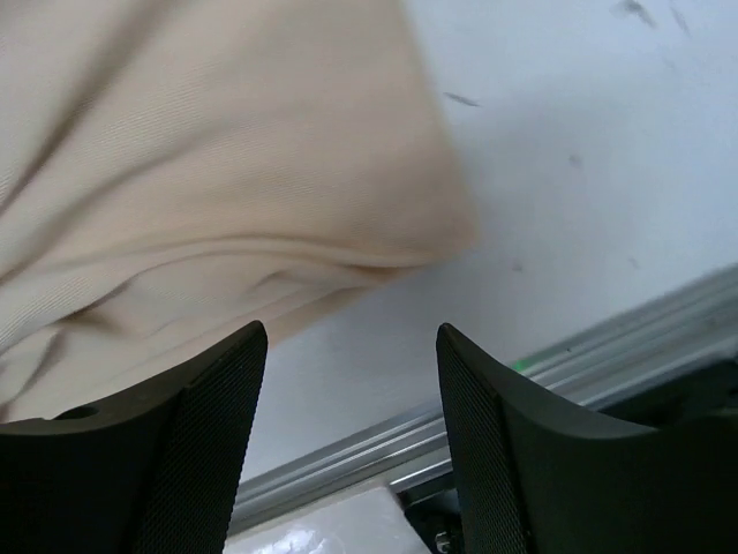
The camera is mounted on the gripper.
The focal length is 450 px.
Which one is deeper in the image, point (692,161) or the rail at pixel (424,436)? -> rail at pixel (424,436)
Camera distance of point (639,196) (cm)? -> 19.5
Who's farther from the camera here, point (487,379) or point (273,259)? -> point (273,259)
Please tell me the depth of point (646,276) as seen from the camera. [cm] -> 21.3
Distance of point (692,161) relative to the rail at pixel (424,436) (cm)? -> 18.2
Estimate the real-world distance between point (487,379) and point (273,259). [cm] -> 12.2
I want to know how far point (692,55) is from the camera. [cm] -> 17.1
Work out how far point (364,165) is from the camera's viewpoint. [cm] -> 18.1
